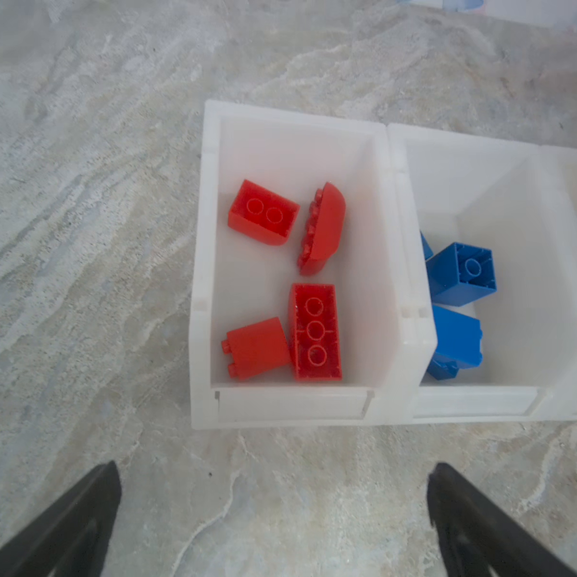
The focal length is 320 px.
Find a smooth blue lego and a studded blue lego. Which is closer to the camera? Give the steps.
Smooth blue lego: pixel (457, 353), depth ≈ 21.3 cm
Studded blue lego: pixel (460, 267), depth ≈ 24.1 cm
Depths: 21.3 < 24.1
Answer: smooth blue lego
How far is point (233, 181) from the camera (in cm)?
24.0
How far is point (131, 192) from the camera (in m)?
0.256
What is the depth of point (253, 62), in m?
0.319
